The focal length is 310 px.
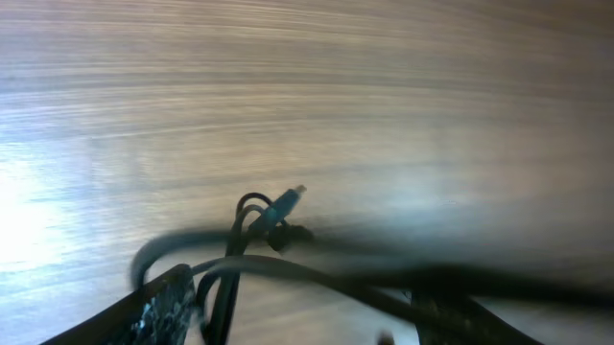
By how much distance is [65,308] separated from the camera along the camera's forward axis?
9.61 inches

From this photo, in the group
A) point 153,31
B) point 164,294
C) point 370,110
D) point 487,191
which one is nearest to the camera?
point 164,294

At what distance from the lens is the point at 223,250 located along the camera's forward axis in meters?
0.29

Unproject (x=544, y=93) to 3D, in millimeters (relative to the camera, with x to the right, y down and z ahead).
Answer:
(357, -121, 464)

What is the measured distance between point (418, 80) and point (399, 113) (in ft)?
0.19

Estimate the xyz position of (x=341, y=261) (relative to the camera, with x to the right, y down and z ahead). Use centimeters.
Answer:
(3.4, 9.1, 32.1)

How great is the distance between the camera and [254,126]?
31.7 cm

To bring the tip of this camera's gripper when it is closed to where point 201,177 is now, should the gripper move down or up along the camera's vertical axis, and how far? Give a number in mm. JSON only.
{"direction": "up", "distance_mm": 30}

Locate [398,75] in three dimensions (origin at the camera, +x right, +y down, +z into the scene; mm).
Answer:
(113, -122, 385)

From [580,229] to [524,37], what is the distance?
29.6cm

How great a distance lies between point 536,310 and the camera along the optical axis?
39.0 centimetres

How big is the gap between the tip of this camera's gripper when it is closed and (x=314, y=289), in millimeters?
228

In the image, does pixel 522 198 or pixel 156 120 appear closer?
pixel 156 120

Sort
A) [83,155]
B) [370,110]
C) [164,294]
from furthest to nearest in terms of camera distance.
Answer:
[370,110], [83,155], [164,294]

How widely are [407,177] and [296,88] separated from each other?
163 millimetres

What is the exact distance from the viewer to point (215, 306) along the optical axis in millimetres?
278

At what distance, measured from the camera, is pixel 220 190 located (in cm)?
29.6

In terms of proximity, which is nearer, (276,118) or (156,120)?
(156,120)

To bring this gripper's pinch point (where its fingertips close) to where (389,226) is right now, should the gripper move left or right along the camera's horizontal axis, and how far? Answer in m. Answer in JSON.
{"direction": "right", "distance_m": 0.091}

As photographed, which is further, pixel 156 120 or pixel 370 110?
pixel 370 110

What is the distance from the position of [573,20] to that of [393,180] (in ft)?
1.53

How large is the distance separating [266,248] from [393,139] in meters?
0.19

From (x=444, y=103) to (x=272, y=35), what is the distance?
231 mm

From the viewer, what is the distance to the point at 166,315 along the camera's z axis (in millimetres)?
79

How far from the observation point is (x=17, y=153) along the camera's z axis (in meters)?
0.25

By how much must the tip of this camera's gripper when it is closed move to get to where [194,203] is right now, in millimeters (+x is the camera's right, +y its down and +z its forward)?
(-104, -6, 192)

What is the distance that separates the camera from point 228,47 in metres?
0.32
